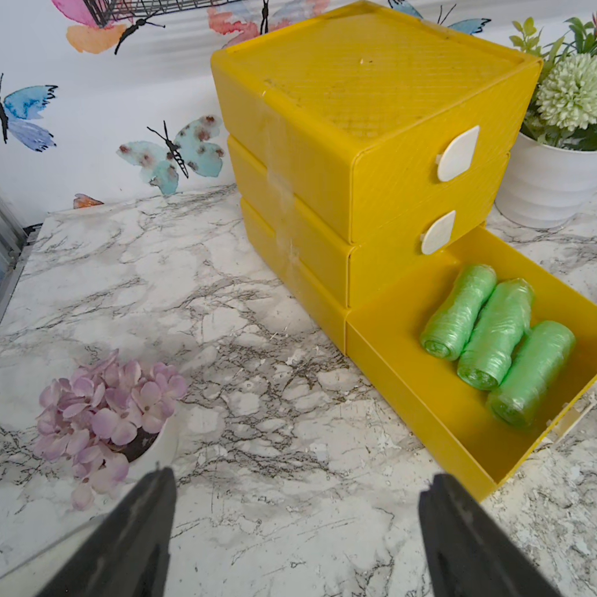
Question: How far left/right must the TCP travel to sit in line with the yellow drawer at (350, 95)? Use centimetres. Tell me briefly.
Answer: 4.2 centimetres to the right, roughly.

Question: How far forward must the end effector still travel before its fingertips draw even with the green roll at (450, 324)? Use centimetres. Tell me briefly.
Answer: Estimated 24.2 centimetres.

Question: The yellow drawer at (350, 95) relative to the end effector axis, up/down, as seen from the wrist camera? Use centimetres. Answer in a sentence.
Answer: Offset is 6.5 centimetres up.

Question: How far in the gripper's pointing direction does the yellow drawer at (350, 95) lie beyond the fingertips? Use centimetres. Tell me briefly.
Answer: Around 23.6 centimetres to go.

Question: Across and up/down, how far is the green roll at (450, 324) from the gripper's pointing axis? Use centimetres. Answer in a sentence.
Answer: The gripper should go 14.9 centimetres to the right and 12.3 centimetres down.

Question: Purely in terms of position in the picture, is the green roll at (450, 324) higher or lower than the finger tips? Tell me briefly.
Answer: The green roll at (450, 324) is higher in the picture.

